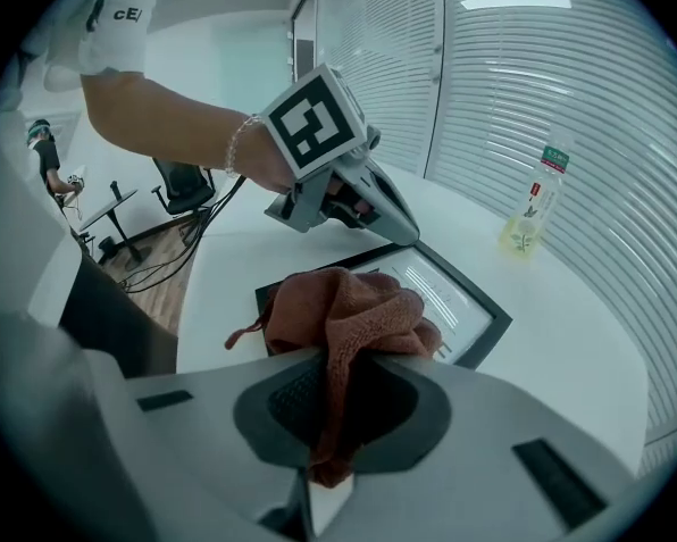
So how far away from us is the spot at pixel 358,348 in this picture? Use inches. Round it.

3 in

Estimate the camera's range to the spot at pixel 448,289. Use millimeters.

160 mm

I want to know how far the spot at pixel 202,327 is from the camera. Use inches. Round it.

5 in

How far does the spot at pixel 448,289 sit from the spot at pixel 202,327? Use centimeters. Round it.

25 cm

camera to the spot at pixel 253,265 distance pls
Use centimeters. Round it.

20 cm

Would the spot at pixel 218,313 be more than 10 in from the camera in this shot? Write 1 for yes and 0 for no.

0

